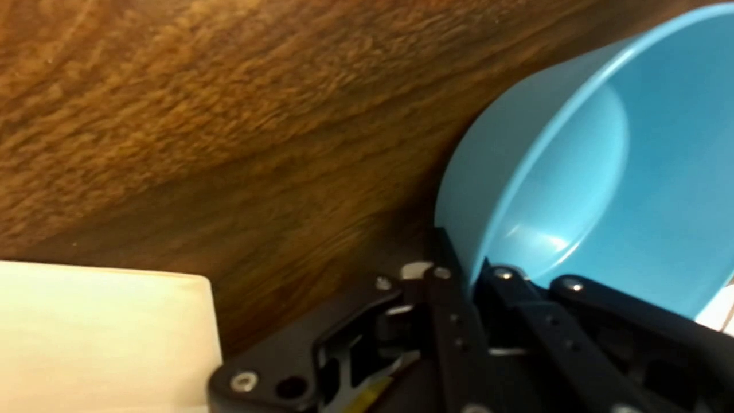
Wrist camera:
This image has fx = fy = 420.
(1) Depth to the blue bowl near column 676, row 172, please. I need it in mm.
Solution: 210 mm
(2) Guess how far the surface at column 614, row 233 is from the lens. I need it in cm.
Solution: 23.1 cm
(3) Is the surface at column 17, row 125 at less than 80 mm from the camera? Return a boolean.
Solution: False
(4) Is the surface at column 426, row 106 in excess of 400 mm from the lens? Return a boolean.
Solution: False
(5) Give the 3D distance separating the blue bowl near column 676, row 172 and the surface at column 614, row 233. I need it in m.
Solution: 0.042 m
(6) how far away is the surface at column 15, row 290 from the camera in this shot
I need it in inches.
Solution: 4.9 in
